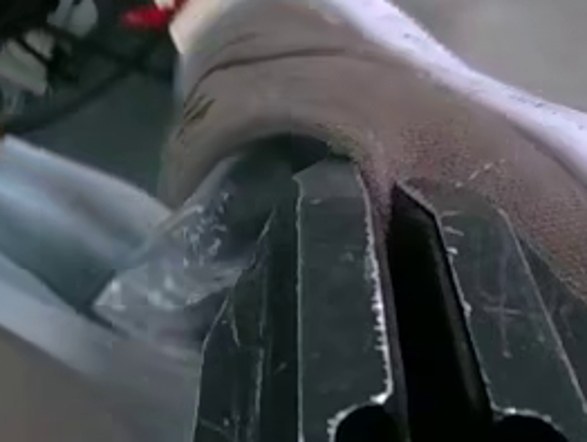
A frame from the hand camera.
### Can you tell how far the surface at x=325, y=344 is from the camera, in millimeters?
67 mm

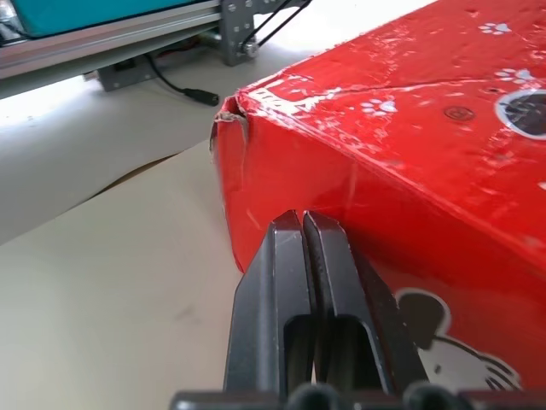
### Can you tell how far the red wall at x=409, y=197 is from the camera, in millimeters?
76 mm

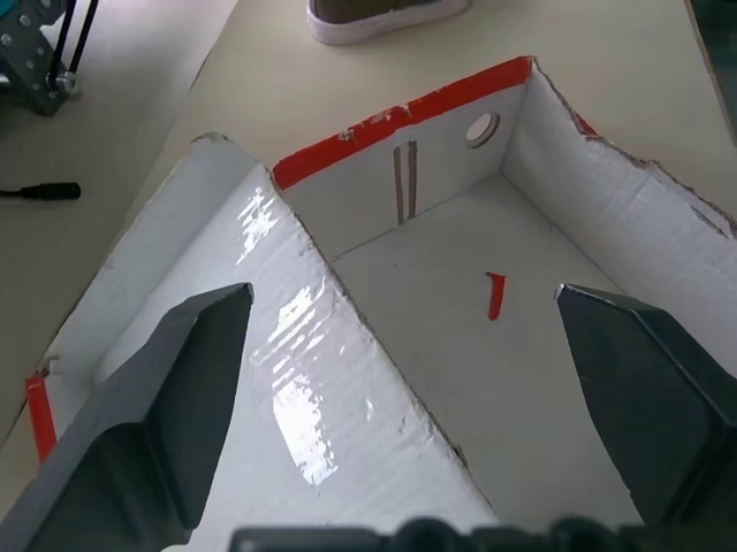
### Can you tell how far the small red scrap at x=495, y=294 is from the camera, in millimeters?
237 mm

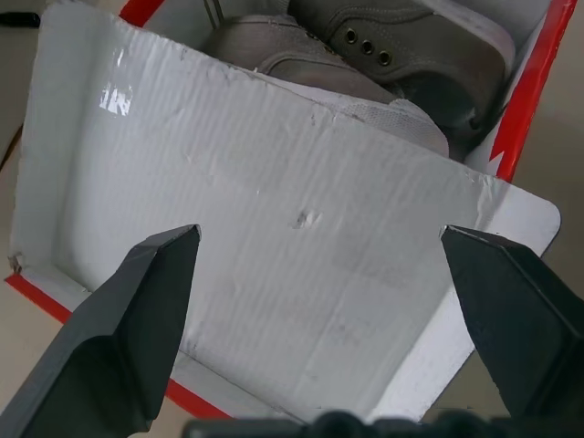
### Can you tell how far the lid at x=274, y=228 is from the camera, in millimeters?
159 mm

